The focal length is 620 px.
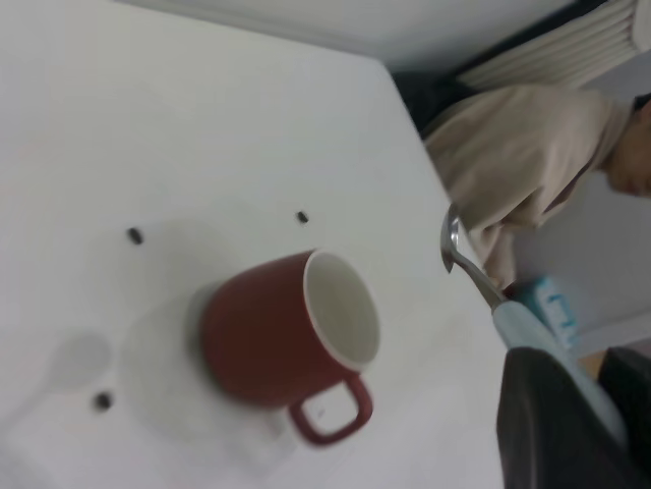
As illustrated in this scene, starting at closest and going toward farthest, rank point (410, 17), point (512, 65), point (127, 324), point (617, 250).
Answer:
point (127, 324), point (410, 17), point (512, 65), point (617, 250)

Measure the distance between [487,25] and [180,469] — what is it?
95.7cm

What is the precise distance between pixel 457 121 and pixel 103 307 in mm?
855

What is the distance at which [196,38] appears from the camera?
20.42 inches

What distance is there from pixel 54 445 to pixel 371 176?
483 millimetres

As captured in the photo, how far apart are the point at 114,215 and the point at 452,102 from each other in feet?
2.893

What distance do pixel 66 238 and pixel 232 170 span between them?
0.566ft

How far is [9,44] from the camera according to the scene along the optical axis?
354 millimetres

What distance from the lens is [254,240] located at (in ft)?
1.547

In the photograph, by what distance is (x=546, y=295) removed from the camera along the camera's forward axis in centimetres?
157.1

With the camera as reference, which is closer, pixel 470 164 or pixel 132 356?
pixel 132 356

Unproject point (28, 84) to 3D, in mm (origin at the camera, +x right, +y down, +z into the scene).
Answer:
(-170, -94, 353)

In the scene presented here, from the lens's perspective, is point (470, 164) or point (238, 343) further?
point (470, 164)

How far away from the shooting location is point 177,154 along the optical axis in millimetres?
438

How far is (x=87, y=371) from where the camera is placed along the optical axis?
314 millimetres

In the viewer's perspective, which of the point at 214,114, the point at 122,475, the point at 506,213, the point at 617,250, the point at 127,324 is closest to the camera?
the point at 122,475

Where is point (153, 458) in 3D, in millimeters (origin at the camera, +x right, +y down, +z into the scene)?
(-93, 107, 325)

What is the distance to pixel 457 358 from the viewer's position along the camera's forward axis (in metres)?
0.705

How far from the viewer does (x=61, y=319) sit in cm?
31.3

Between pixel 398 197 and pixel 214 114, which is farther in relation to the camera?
pixel 398 197

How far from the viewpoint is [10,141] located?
0.329 meters

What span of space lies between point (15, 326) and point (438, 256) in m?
0.563

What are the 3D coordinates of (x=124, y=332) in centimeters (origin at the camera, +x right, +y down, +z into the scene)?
(-11.3, 4.4, 34.0)
